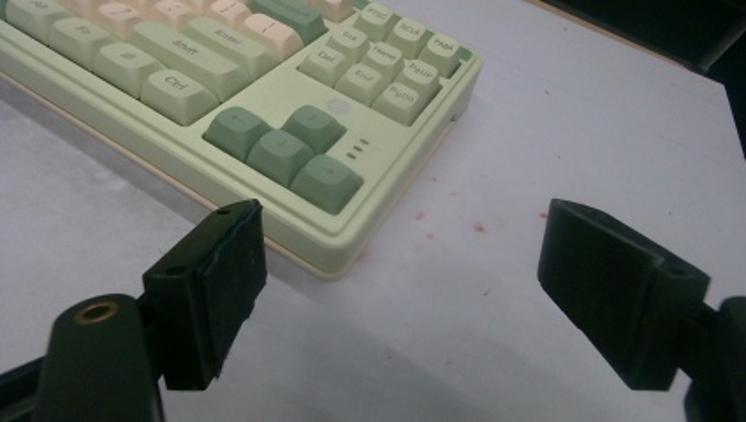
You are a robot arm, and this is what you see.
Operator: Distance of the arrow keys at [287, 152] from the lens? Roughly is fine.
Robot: 0.13 meters.
